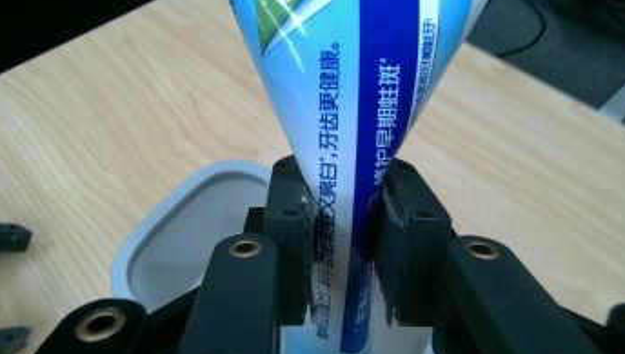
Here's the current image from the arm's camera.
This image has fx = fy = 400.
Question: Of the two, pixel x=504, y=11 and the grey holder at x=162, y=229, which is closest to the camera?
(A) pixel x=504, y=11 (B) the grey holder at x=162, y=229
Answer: B

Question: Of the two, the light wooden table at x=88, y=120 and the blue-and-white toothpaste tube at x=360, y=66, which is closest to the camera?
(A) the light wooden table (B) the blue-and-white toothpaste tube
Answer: B

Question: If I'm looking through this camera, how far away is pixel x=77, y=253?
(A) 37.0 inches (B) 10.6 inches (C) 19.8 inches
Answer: B

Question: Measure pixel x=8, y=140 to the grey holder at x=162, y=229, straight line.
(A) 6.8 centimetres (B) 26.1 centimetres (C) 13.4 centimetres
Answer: B

